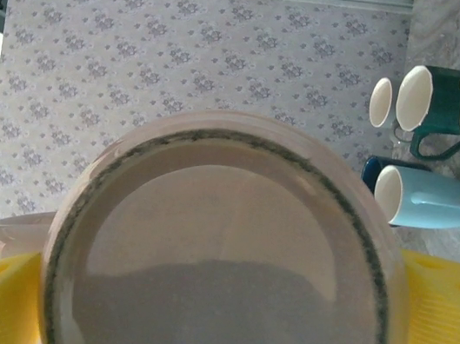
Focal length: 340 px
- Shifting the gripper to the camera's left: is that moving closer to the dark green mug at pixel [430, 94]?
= no
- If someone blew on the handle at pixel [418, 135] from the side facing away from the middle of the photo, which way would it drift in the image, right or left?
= left
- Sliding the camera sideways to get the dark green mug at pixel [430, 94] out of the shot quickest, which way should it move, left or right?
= left
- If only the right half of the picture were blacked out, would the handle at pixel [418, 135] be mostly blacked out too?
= yes
